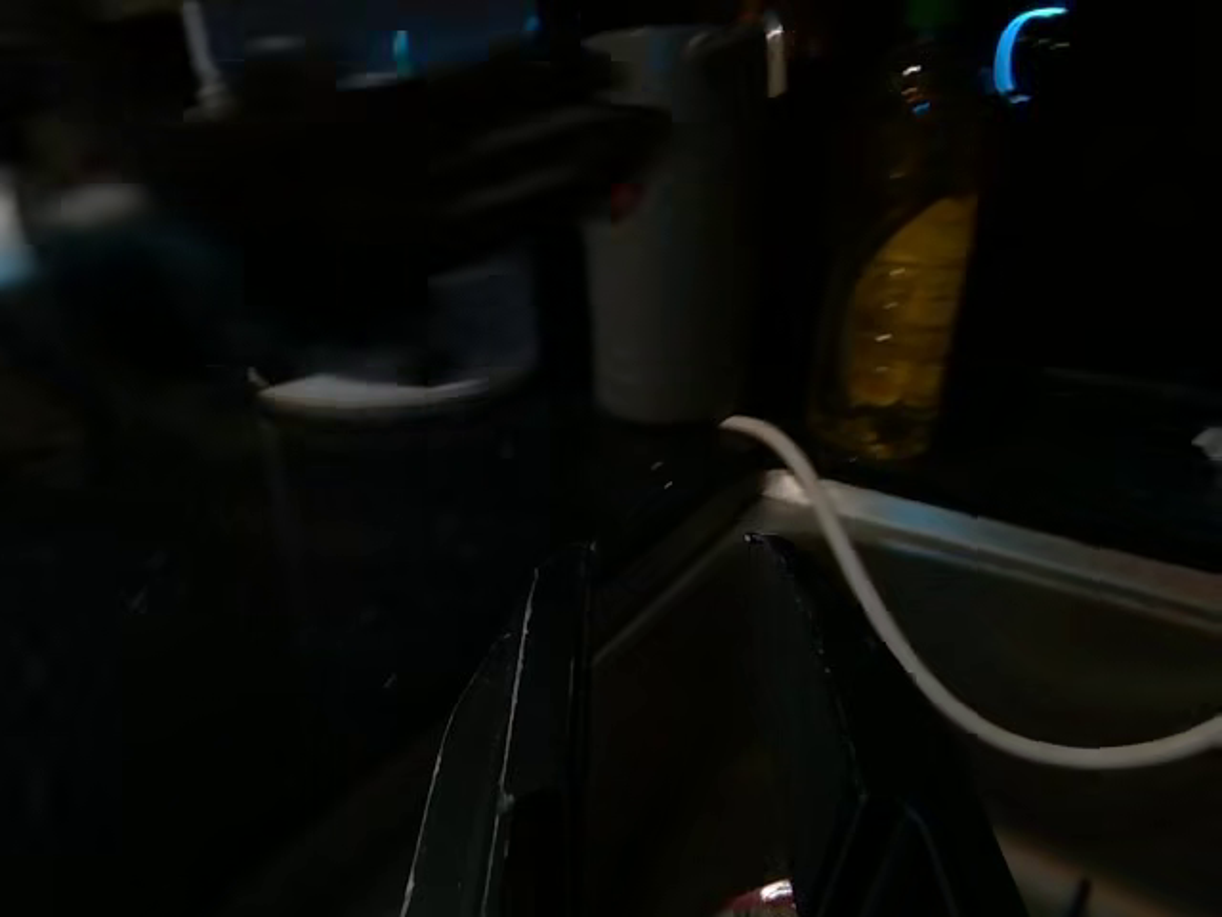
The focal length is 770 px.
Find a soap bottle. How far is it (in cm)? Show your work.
Position in the image: (902, 199)
Endpoints: (832, 222), (973, 235)
Apparent size = sqrt((973 - 832)**2 + (235 - 222)**2) = 142 px
Real size ~ 8.0 cm
Distance = focal length * real size / apparent size = 770 * 8.0 / 142 = 43.4 cm
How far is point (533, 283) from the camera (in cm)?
56.9
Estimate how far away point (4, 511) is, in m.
0.378
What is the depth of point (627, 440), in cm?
47.7
